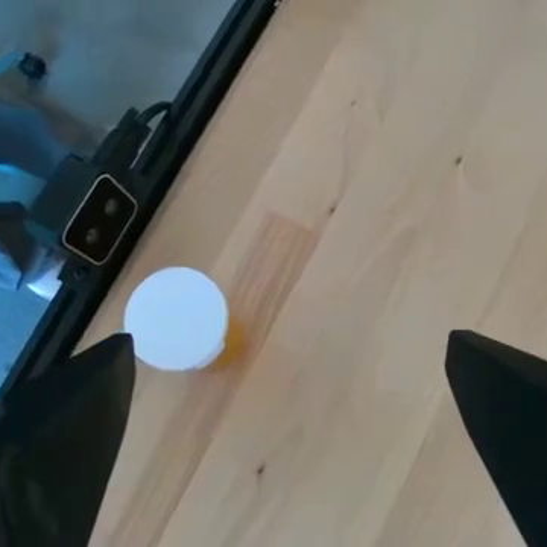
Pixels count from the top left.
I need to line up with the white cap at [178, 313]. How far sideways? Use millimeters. 42 left
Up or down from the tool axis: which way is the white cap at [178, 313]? down
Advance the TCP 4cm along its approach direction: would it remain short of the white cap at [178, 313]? yes
